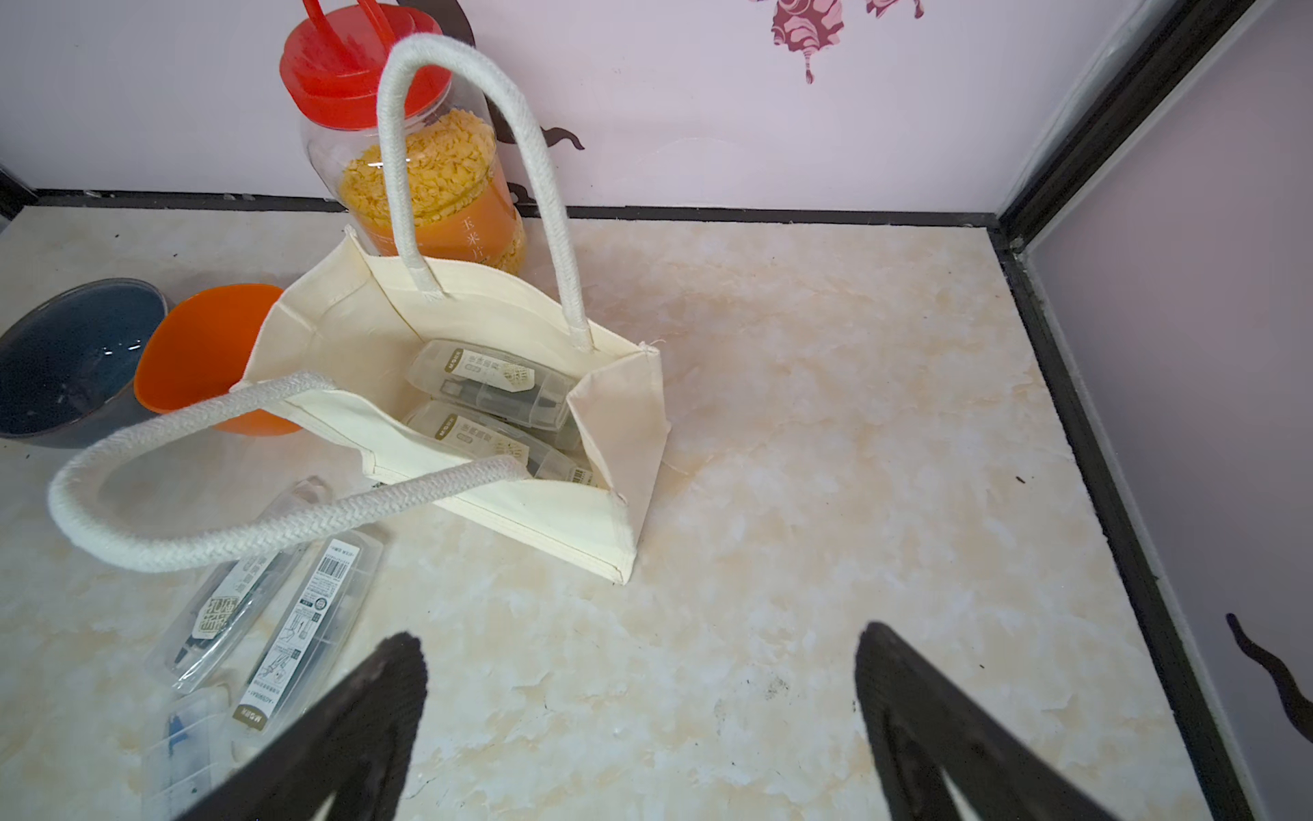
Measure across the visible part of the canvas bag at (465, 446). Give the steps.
Actual span ≈ 28.1 cm
Opposite edges: (279, 299), (629, 575)
Apparent span = √((629 - 279)² + (575 - 299)²) = 446 px
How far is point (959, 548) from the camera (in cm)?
34.8
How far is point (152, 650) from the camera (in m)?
0.330
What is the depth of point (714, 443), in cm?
38.9
